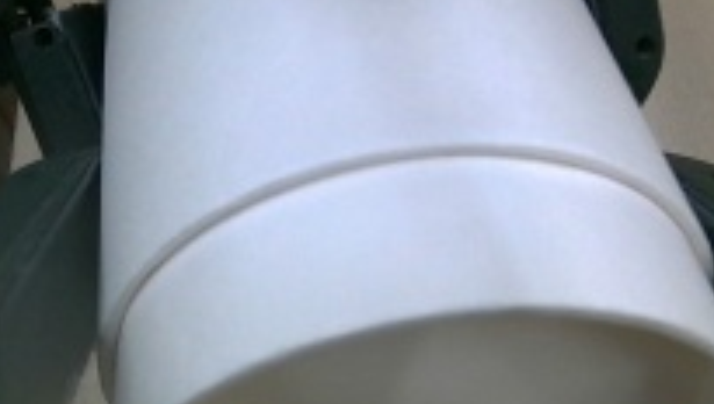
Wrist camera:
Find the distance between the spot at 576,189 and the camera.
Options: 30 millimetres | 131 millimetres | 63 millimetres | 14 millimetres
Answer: 63 millimetres
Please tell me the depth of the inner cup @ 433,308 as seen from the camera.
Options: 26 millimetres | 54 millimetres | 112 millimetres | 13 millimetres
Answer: 54 millimetres
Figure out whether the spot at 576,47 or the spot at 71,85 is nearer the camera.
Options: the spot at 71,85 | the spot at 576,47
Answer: the spot at 576,47
